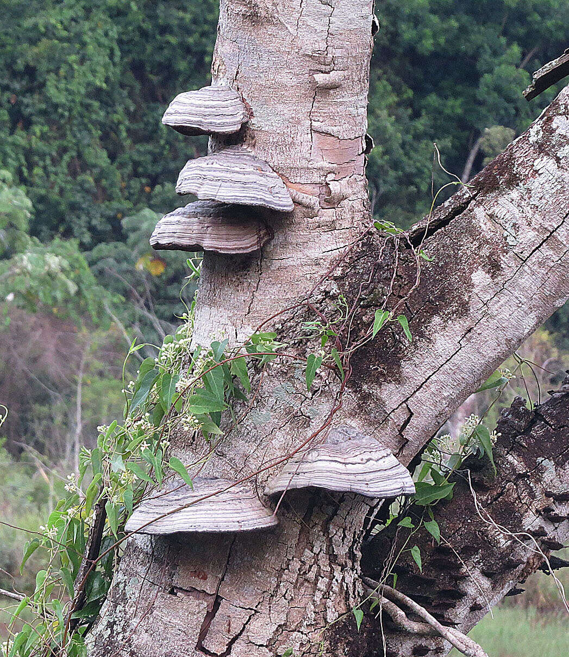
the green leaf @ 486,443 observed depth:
122.5 cm
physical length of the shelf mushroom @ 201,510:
14.7 cm
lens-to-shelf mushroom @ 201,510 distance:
111.5 cm
